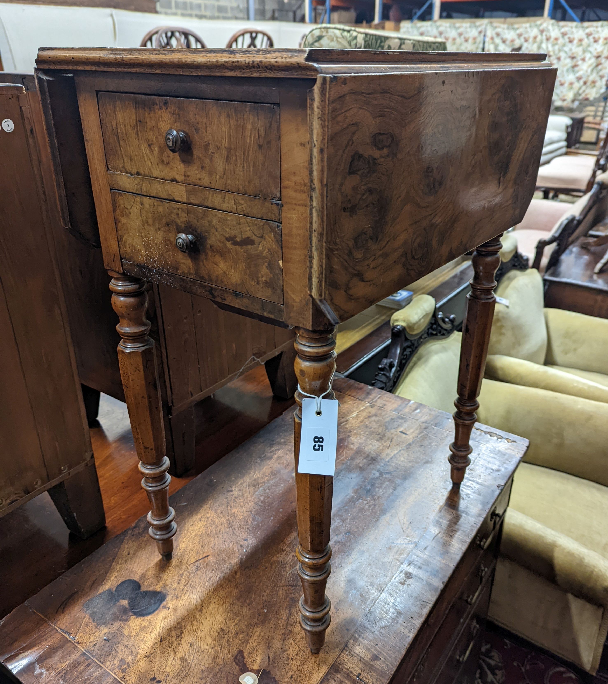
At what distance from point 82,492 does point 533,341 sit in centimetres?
167

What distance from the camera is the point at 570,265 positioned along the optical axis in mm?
2689

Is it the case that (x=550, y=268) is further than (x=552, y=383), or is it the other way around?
(x=550, y=268)

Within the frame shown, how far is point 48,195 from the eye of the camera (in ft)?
3.86

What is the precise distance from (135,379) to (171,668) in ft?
1.34

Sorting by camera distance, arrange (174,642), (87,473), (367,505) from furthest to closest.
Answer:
(87,473)
(367,505)
(174,642)

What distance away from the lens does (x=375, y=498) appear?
1056 millimetres

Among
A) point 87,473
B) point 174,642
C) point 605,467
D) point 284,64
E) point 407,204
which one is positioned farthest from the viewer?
point 605,467

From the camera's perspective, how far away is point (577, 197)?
4.47 meters

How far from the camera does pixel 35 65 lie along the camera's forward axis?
28.2 inches

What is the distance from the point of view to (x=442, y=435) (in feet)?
4.09

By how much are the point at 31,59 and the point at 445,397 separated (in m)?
2.37

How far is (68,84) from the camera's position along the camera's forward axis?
708mm

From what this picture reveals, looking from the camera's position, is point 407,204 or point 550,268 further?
point 550,268

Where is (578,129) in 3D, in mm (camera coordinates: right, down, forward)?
(2784, -2155, 5531)

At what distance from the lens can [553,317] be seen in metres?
2.31

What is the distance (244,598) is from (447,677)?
530 millimetres

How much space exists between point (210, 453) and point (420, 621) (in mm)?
924

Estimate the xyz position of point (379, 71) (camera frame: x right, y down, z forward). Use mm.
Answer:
(72, -256, 516)

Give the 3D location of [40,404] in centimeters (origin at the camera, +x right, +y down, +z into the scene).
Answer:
(-53, 12, 109)

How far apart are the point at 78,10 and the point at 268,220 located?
9.57 ft

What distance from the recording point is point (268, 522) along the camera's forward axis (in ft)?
3.29

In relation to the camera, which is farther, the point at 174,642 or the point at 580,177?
the point at 580,177
